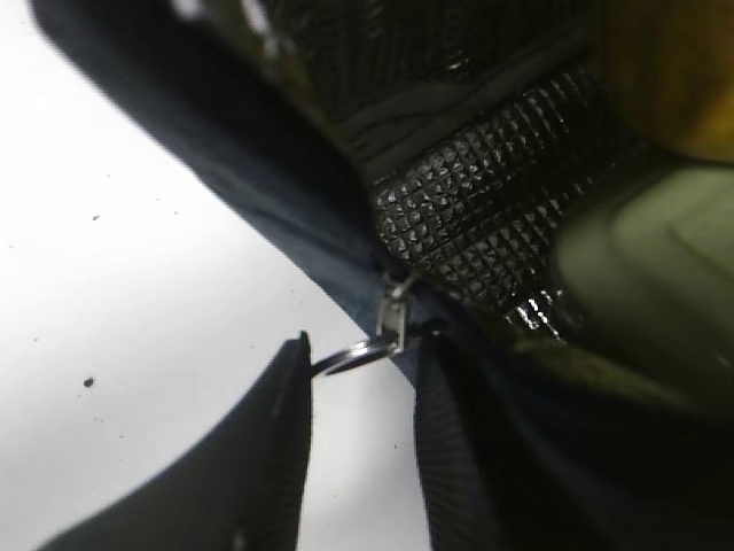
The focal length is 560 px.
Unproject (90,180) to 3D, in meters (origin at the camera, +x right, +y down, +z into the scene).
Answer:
(-0.114, -0.030, 0.230)

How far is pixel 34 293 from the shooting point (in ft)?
0.701

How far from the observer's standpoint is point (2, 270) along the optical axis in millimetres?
219

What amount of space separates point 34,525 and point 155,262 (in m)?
0.094

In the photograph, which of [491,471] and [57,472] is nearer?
[491,471]

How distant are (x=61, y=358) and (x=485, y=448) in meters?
0.179

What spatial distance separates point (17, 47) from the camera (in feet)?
0.847

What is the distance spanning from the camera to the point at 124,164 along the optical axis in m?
0.232

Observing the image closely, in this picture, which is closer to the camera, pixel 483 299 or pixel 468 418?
pixel 468 418

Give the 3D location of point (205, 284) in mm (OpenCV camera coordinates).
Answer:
(-61, 11, 209)

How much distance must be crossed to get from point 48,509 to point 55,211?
11.0 centimetres

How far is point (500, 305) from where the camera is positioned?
0.193 metres

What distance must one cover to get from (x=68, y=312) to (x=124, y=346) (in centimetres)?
2.7

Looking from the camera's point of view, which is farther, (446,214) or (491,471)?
(446,214)

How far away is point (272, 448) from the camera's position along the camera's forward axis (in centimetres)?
7.7

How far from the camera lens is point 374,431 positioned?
185 mm

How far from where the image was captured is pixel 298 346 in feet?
0.362
